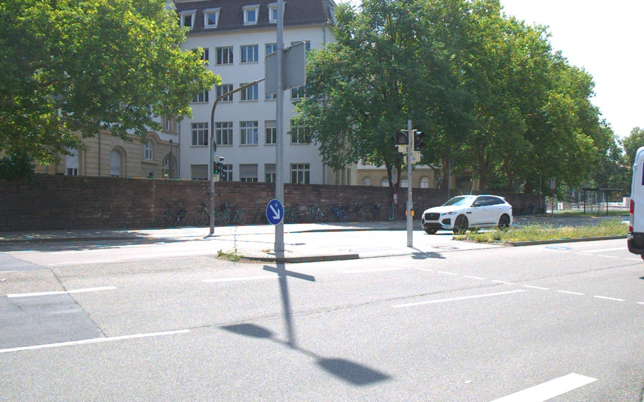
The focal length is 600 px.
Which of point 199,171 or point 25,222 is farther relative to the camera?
point 199,171

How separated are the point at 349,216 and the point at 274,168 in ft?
45.2

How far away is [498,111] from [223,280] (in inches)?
1457

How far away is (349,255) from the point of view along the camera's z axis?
1413cm

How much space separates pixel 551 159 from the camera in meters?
56.8

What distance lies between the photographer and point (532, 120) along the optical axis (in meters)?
49.0

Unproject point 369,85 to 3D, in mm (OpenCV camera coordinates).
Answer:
(3107, -7260, 39538)

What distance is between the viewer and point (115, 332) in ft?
21.7

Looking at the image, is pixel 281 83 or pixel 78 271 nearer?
pixel 78 271

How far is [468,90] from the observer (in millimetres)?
43305

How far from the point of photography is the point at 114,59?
79.4 ft

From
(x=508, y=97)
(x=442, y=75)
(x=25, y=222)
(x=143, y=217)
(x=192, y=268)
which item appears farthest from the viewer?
(x=508, y=97)

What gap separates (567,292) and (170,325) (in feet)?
21.3

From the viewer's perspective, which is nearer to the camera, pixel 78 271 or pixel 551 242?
pixel 78 271

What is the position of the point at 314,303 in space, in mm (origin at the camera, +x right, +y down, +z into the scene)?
(-105, 1398, 8566)

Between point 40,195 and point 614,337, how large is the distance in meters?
24.8

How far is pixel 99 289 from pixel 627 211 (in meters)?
9.78

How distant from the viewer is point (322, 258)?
13.7 m

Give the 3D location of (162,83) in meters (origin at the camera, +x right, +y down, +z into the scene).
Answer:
(-6.36, -4.46, 24.17)

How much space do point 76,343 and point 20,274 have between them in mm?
5327

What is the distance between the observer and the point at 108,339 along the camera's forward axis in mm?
6295

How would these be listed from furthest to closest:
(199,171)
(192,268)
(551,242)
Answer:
1. (199,171)
2. (551,242)
3. (192,268)

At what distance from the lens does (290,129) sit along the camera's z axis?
165ft
